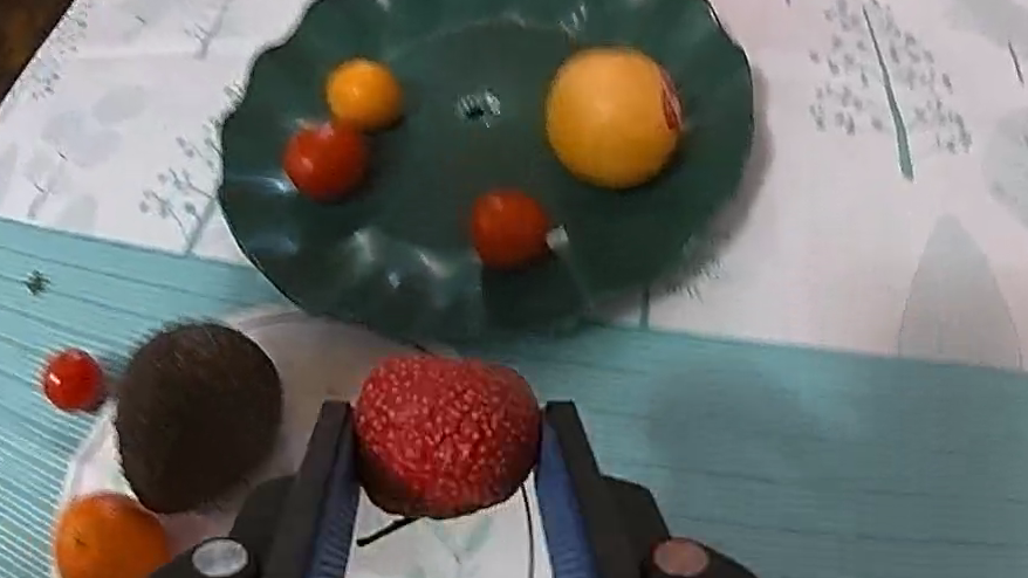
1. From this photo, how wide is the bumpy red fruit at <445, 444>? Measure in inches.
Roughly 1.2 inches.
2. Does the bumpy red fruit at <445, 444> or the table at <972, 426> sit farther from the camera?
The table, I'd say.
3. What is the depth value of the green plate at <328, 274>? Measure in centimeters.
Approximately 28.2 centimeters.
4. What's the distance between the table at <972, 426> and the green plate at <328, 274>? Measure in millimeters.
They're about 258 millimeters apart.
